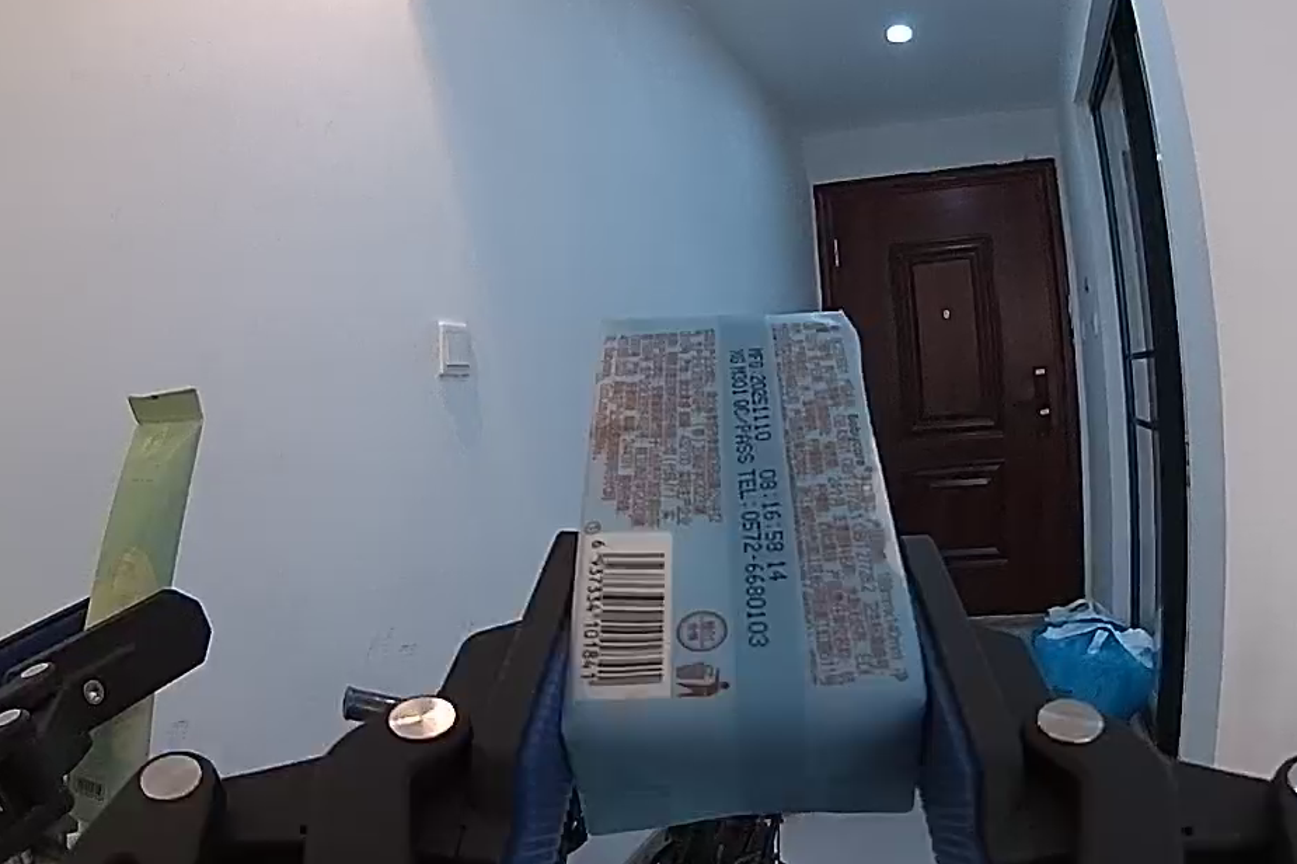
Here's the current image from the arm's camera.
- Please work out how wide the blue tissue pack @ 741,672 is. Roughly is fine.
- ~4cm
- Say the depth of the blue tissue pack @ 741,672. Roughly is fine.
- ~9cm
